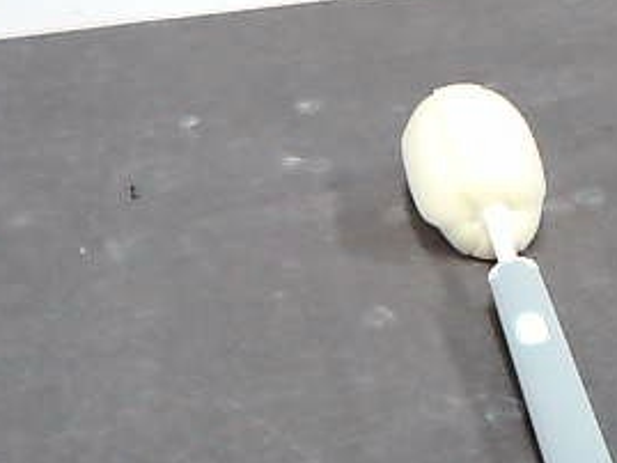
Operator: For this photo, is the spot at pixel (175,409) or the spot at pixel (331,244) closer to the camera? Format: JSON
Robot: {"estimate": "spot at pixel (175,409)"}
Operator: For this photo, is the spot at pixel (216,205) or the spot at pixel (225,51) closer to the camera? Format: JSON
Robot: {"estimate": "spot at pixel (216,205)"}
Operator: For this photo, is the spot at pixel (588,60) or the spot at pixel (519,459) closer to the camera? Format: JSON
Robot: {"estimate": "spot at pixel (519,459)"}
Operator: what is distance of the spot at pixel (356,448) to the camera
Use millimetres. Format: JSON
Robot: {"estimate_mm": 319}
